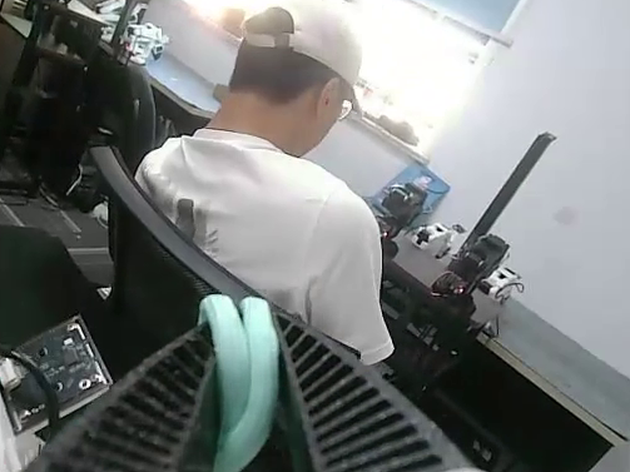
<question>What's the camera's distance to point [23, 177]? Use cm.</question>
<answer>223.3 centimeters</answer>
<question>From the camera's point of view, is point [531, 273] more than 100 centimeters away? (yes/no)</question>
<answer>yes</answer>
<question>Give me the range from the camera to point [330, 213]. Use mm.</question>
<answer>699 millimeters</answer>
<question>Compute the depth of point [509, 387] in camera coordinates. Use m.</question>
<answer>1.678 meters</answer>
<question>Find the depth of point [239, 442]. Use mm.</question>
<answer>114 millimeters</answer>
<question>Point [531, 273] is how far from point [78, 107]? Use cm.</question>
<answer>176.6 centimeters</answer>
